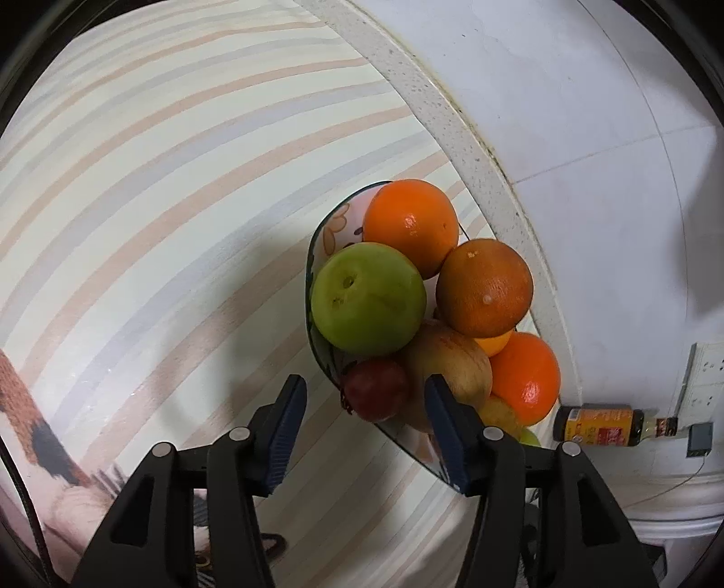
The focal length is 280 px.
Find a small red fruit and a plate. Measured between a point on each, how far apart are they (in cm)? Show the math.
Small red fruit: at (375, 390), depth ≈ 12.2 cm
Plate: at (322, 235), depth ≈ 13.9 cm
Offset in the image plane ≈ 7.9 cm
Depth offset = 13.9 − 12.2 = 1.7 cm
Distance = √(offset in the image plane² + depth offset²) = √(7.9² + 1.7²) = 8.1 cm
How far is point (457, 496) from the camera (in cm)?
21.8
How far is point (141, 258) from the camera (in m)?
0.110
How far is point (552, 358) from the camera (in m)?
0.186
